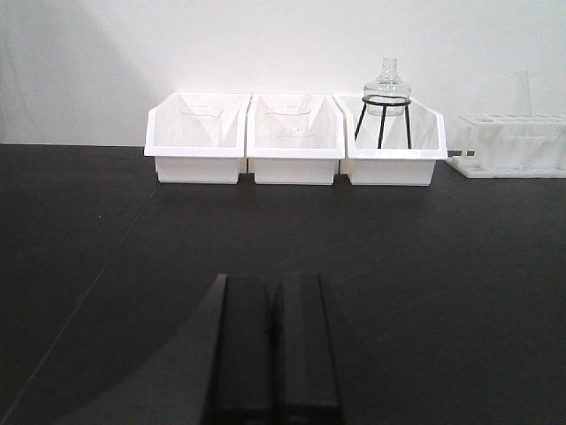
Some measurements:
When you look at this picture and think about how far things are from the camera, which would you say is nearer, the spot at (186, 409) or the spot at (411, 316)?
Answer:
The spot at (186, 409)
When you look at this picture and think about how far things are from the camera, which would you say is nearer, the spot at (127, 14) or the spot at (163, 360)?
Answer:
The spot at (163, 360)
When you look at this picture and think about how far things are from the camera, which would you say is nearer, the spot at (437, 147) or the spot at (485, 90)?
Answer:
The spot at (437, 147)
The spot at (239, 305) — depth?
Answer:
~4 inches
